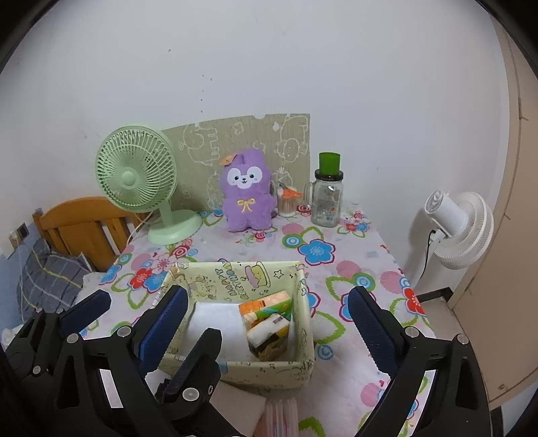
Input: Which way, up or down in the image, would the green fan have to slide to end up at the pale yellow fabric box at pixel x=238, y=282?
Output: down
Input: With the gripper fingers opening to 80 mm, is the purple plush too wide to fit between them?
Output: yes
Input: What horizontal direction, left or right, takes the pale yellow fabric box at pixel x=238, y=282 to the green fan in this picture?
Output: left
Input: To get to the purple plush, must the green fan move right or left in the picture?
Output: right
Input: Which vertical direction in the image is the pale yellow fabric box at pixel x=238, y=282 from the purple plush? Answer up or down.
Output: down
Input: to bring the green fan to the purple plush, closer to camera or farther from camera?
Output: farther
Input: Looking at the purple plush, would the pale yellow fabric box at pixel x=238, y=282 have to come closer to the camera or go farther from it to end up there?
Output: farther
